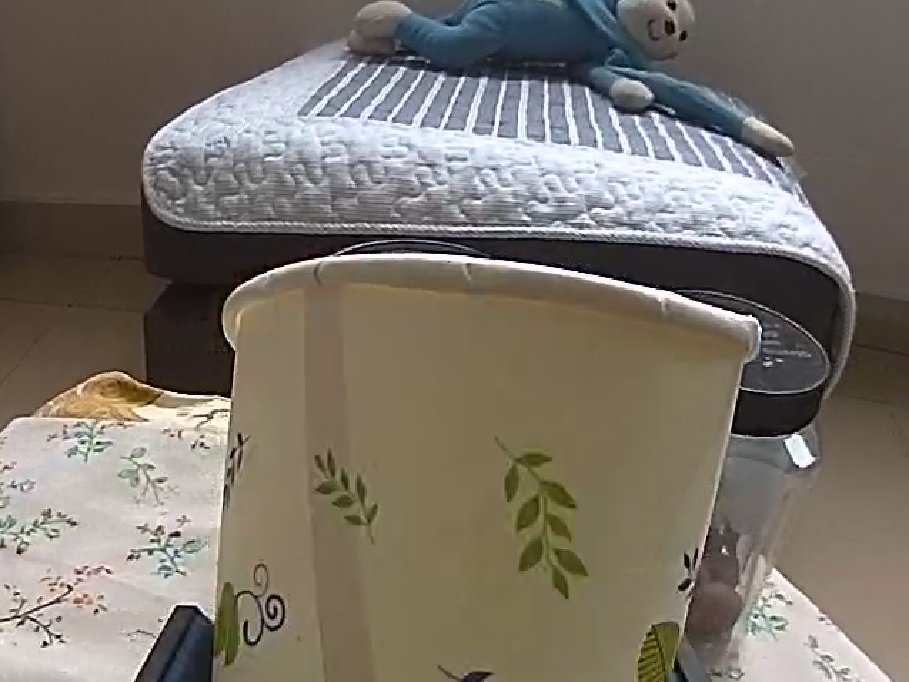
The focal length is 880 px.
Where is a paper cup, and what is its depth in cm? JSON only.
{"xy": [467, 619], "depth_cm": 8.7}
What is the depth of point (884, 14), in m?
1.01
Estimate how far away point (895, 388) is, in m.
1.17
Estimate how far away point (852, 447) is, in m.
1.04
